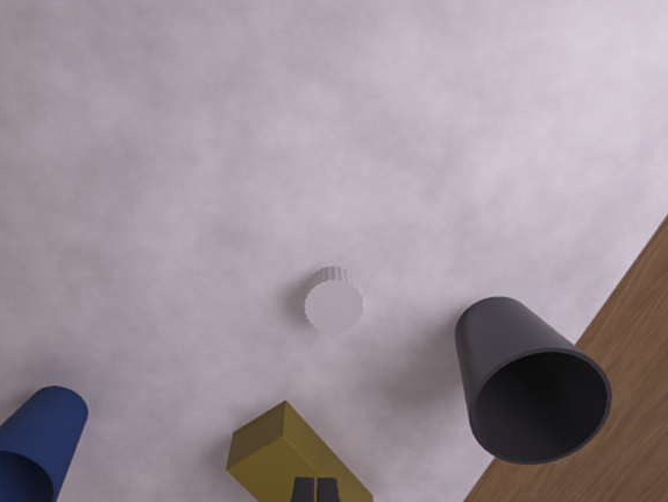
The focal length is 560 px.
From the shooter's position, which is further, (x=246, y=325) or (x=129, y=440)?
(x=129, y=440)

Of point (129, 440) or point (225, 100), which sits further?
point (129, 440)

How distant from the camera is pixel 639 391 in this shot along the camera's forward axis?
1.50 meters

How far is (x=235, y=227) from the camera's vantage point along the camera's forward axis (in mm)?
413

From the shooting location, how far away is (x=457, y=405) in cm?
47.9

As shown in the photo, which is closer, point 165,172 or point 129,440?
point 165,172

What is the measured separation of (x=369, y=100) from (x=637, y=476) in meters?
1.67

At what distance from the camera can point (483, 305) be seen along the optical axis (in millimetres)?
430

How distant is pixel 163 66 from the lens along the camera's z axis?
37.0cm

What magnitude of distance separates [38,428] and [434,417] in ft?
1.03

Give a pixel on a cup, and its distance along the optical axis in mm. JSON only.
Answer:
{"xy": [527, 389], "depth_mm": 429}

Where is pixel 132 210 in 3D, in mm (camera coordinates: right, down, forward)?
(-148, -30, 405)

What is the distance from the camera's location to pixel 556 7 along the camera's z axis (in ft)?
1.20

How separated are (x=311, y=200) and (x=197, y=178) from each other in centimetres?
8.3

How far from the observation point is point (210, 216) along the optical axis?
409 millimetres

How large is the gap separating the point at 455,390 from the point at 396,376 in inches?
2.09

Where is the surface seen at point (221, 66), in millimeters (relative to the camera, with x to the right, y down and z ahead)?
(-75, -122, 371)

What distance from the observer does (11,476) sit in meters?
0.42

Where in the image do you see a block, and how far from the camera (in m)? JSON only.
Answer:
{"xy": [290, 455], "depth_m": 0.435}
